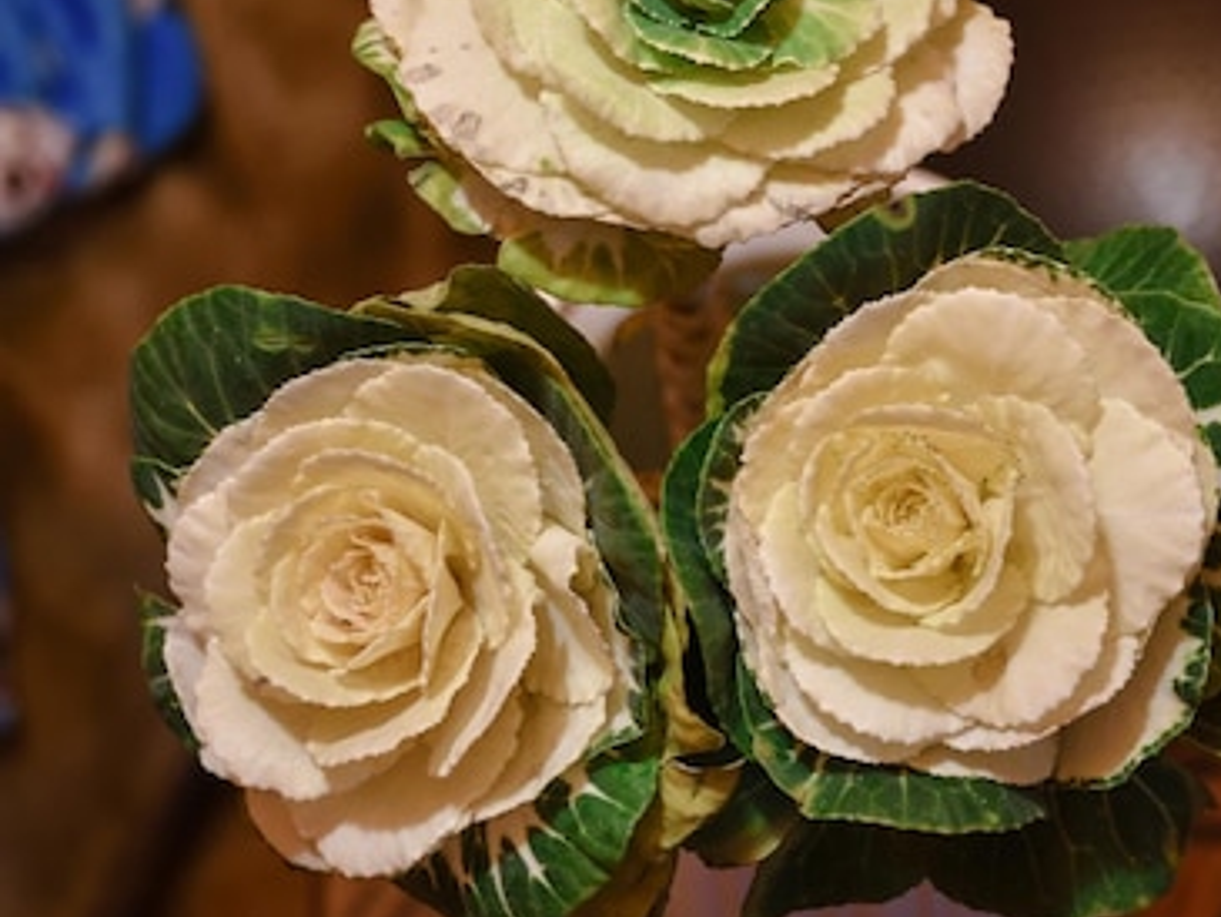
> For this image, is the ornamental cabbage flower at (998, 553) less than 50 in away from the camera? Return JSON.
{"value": true}
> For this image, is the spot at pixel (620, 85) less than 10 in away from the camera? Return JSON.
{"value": false}
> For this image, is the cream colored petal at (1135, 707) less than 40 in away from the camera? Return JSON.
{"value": true}
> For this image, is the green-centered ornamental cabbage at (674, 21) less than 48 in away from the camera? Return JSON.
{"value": true}
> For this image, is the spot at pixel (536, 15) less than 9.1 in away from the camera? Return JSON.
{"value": false}
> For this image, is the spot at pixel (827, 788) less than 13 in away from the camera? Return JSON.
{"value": false}
